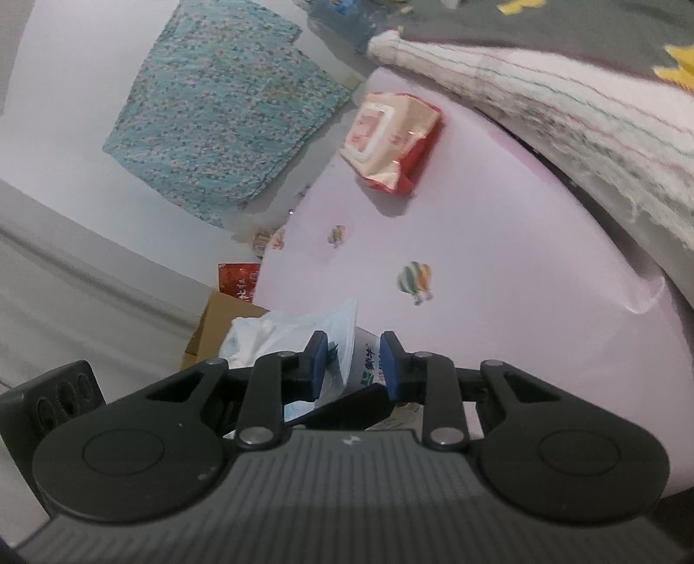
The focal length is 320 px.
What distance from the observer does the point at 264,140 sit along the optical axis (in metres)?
1.736

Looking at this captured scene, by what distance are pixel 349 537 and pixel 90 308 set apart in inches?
90.08

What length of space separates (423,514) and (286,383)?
0.206 feet

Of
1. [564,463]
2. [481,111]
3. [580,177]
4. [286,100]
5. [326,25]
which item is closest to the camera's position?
[564,463]

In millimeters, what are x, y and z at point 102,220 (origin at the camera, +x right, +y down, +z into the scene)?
(-1634, -319, 1644)

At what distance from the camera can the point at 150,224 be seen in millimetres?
1902

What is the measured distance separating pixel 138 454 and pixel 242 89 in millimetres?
1913

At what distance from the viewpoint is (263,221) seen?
2063 millimetres

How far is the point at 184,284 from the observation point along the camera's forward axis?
176.5 cm

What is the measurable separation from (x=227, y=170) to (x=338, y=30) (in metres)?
1.054

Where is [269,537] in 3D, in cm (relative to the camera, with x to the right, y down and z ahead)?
(-1.2, 3.8, 3.3)

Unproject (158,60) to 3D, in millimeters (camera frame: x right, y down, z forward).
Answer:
(-1120, -1209, 1340)

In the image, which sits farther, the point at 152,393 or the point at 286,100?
the point at 286,100

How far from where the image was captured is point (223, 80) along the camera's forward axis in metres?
1.494

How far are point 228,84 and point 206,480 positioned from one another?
76.13 inches

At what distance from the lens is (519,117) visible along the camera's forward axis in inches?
8.28

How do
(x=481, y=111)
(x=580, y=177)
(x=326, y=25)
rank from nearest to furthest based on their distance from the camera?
1. (x=580, y=177)
2. (x=481, y=111)
3. (x=326, y=25)

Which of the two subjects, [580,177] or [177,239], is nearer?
[580,177]

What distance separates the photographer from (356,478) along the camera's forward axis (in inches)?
1.80

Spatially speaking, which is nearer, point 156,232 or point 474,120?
point 474,120

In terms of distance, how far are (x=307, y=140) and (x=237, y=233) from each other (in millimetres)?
782

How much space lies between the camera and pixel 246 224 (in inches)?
81.06

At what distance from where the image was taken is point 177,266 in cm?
182.7
